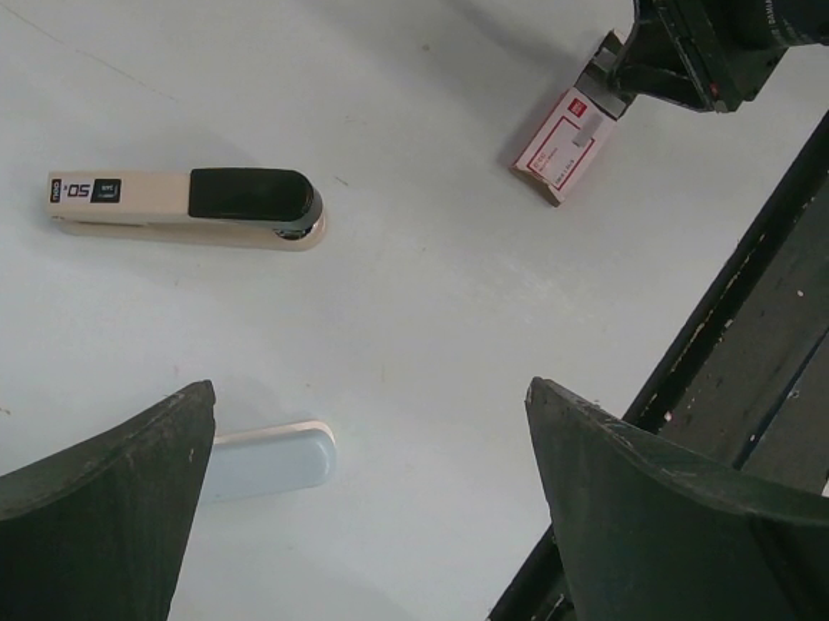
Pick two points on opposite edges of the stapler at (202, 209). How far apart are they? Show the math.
True span: about 14.5 cm
Edge pixels: (47, 209), (322, 209)
Span in pixels = 322 - 47 = 275 px
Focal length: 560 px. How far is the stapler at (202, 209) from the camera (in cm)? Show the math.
Distance from the camera = focal length * true span / span in pixels = 560 * 14.5 / 275 = 29.5 cm
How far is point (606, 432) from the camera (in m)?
0.109
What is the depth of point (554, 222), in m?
0.359
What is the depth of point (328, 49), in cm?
34.6
